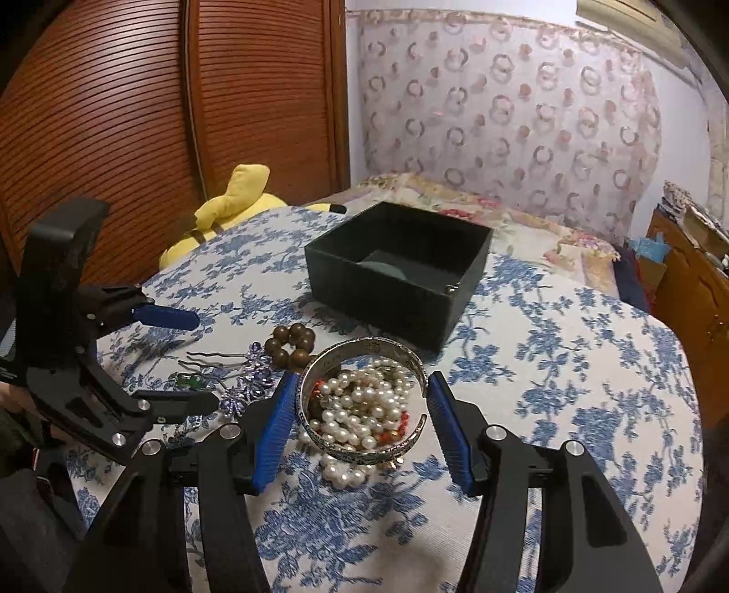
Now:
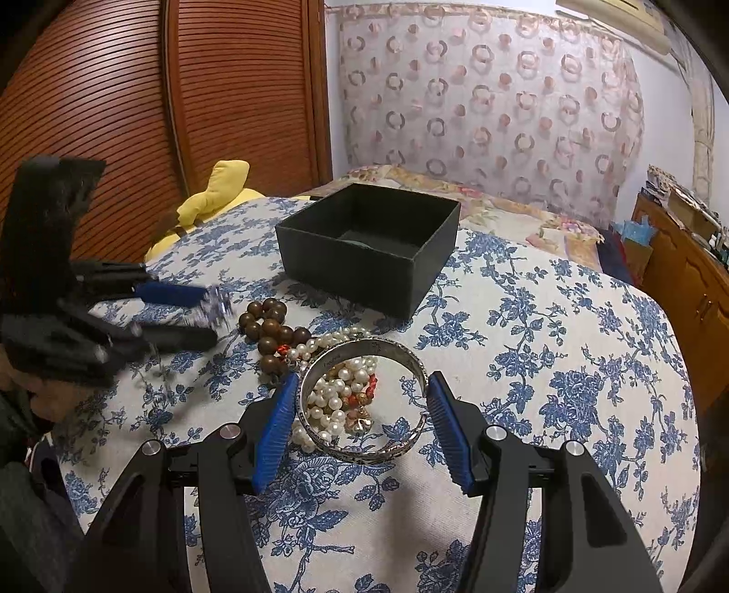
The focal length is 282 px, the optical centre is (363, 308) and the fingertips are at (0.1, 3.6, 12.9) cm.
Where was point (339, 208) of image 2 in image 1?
[367, 227]
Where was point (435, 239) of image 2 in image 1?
[470, 271]
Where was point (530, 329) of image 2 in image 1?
[556, 364]
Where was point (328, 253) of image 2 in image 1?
[360, 281]
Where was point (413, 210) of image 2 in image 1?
[444, 234]
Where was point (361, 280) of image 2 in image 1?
[394, 310]
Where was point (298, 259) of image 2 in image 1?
[327, 283]
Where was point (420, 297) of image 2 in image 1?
[450, 328]
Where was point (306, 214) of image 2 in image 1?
[335, 235]
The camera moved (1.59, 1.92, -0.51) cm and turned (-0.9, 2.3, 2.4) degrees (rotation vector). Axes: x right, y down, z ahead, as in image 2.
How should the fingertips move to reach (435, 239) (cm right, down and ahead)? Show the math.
Match in image 1: (470, 271)
Lens distortion: small
Corrected for the turn = (470, 271) rotated by (0.9, -2.3, -2.4) degrees = (456, 263)
Disparity in y = 263 - 239 = 24 px
Pixels from centre = 263 - 308 = -45 px
Depth = (focal length * move down - pixels from centre * move ahead) / disparity = (282 * 1.92 - (-45) * (-0.51)) / 24 = (541.44 - 22.95) / 24 = 518.49 / 24 = 21.6 cm
Right of the camera: about 5.8 cm
Down from the camera: about -5.5 cm
Offset = (right, down, depth) - fingertips = (5.8, -5.5, 21.6) - (0.1, 3.6, 12.9) = (5.7, -9.1, 8.7) cm
Would the fingertips close on that exact spot? no
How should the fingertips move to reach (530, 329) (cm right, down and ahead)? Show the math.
Match in image 1: (556, 364)
Lens distortion: too large to triangulate
Depth: about 20.1 cm
Right of the camera: about 13.7 cm
Down from the camera: about 1.8 cm
Offset = (right, down, depth) - fingertips = (13.7, 1.8, 20.1) - (0.1, 3.6, 12.9) = (13.6, -1.8, 7.2) cm
Would the fingertips close on that exact spot? no
